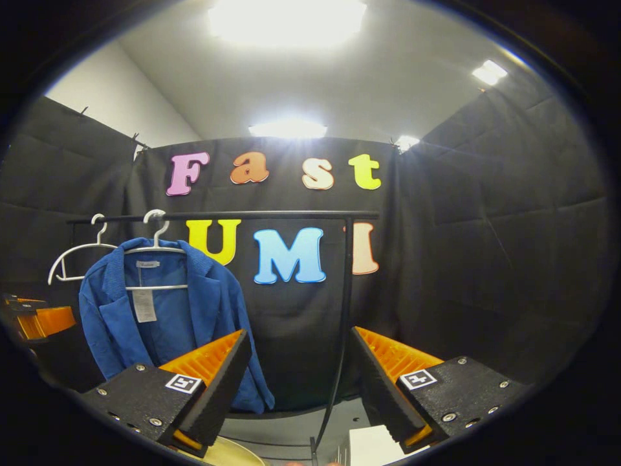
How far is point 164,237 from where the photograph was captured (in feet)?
3.272

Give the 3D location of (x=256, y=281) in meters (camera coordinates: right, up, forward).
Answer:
(-0.274, -0.279, 1.009)

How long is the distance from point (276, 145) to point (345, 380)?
5.441 feet

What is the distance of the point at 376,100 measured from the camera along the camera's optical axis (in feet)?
6.740

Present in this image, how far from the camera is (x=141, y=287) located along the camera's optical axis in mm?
317

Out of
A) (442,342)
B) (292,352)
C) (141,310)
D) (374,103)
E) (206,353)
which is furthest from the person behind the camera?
(374,103)

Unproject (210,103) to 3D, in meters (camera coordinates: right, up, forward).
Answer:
(-1.285, 1.979, 2.011)

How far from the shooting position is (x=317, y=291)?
0.998 meters

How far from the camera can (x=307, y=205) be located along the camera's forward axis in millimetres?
1103

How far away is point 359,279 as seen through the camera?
1.029m

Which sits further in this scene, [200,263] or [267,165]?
[267,165]

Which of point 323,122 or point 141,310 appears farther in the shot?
point 323,122

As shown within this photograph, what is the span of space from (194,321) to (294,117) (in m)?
3.069

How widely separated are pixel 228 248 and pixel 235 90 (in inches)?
90.22

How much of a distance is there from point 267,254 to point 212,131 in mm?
2898

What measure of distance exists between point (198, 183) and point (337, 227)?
85.5 centimetres

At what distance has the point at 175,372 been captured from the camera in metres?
0.064

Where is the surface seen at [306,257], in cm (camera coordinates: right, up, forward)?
(-2.0, -14.2, 103.9)

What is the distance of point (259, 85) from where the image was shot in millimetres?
1830

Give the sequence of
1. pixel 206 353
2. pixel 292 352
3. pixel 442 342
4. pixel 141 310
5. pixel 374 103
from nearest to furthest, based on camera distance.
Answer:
1. pixel 206 353
2. pixel 141 310
3. pixel 442 342
4. pixel 292 352
5. pixel 374 103

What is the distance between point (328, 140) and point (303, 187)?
1.378 feet

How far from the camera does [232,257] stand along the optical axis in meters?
1.040

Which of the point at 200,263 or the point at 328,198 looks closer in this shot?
the point at 200,263
